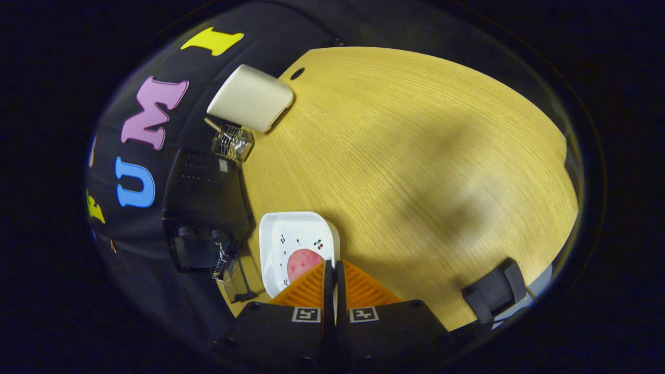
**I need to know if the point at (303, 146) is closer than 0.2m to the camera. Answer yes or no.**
No

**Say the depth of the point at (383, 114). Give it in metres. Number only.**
0.179

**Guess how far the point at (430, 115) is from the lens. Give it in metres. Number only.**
0.142

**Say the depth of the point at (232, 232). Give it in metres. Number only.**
0.280

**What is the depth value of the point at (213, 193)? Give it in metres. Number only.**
0.272

